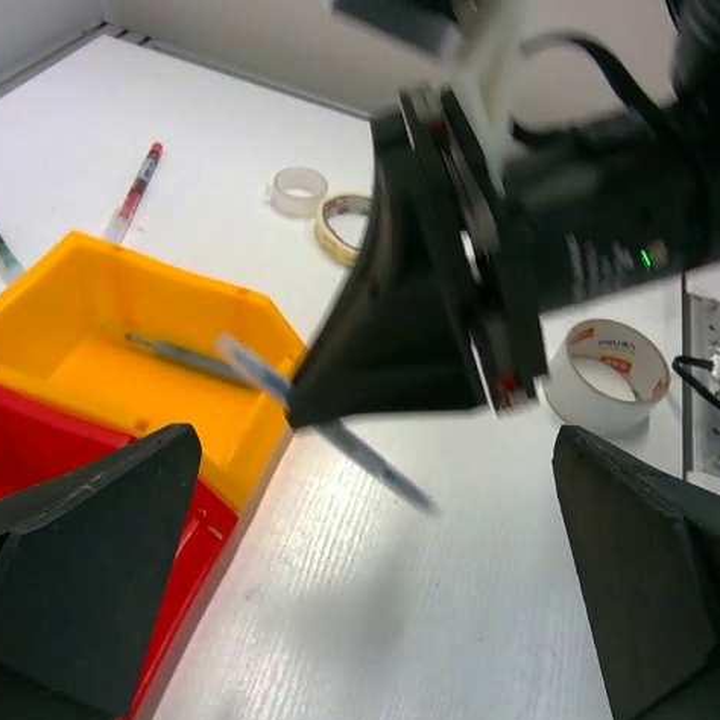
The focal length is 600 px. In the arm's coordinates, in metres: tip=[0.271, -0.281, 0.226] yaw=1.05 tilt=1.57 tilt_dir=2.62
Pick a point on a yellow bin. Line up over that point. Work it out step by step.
Yellow bin: pixel (49, 341)
Going straight down, the gripper lands at: (321, 664)
Offset right in the image ≈ -0.195 m
Offset up in the image ≈ 0.179 m
Image right, in the arm's axes = (cos(yaw), sin(yaw)) = (cos(1.05), sin(1.05)) = (0.498, 0.867)
Image up, in the arm's axes = (-sin(yaw), cos(yaw)) = (-0.867, 0.498)
Move = offset right × image right + offset up × image up = -0.195 × (0.498, 0.867) + 0.179 × (-0.867, 0.498) = (-0.252, -0.080) m
New position = tip + move = (0.271, -0.281) + (-0.252, -0.080) = (0.019, -0.361) m
Distance to move = √((-0.252)² + (-0.080)²) = 0.264 m
Lined up already (within 0.02 m)? 0.264 ≥ 0.02, so no
